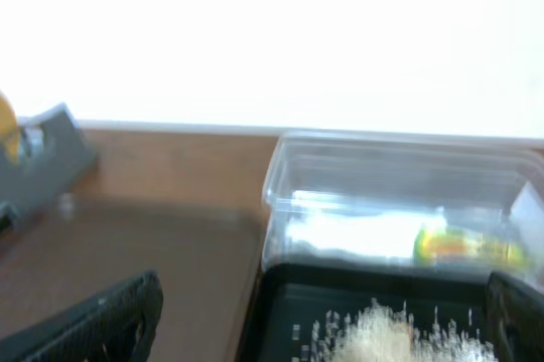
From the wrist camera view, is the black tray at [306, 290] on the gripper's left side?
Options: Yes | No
Yes
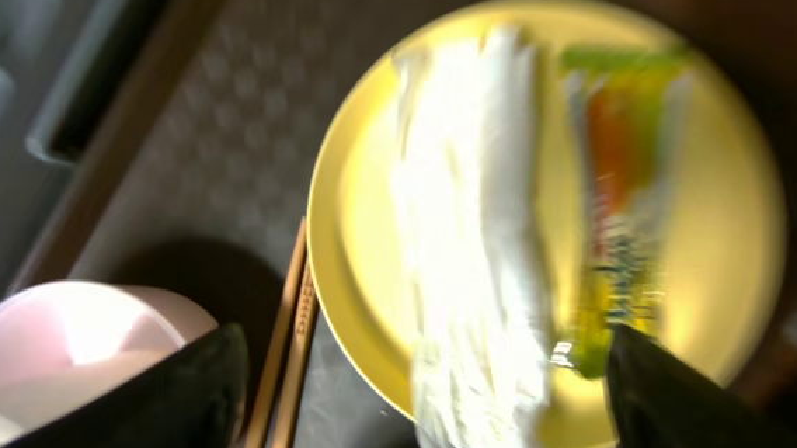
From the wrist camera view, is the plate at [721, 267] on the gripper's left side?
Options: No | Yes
No
